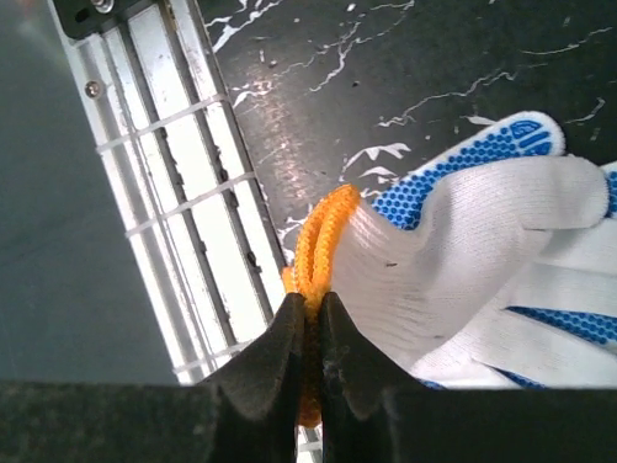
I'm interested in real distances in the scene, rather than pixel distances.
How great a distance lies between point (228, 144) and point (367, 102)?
0.275 feet

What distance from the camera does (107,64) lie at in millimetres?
298

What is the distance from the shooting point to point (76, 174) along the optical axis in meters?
0.313

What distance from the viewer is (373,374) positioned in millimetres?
81

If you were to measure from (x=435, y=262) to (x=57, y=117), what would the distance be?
25.8 centimetres

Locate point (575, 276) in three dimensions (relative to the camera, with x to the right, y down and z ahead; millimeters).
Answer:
(124, 21, 219)

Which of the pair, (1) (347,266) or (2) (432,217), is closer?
(1) (347,266)

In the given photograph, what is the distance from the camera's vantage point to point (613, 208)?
215 millimetres

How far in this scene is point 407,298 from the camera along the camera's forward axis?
0.620 feet

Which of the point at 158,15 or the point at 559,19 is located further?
the point at 158,15

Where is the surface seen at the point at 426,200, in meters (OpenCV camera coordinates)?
(0.056, -0.015, 0.227)

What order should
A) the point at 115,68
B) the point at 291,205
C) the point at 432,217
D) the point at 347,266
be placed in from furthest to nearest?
the point at 115,68, the point at 291,205, the point at 432,217, the point at 347,266

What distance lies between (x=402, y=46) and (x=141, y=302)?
0.706 feet

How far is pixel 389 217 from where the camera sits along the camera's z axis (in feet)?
0.813

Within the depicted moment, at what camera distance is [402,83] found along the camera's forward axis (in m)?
0.246

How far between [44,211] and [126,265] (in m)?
0.071

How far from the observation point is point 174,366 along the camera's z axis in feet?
0.992

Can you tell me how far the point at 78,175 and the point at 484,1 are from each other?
257mm

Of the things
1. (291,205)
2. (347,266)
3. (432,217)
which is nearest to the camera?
(347,266)

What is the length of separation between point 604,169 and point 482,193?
6.0 centimetres

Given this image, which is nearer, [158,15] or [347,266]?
[347,266]

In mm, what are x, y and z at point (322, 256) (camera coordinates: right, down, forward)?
(4, 8, 145)

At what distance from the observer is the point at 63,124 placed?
31.3 cm
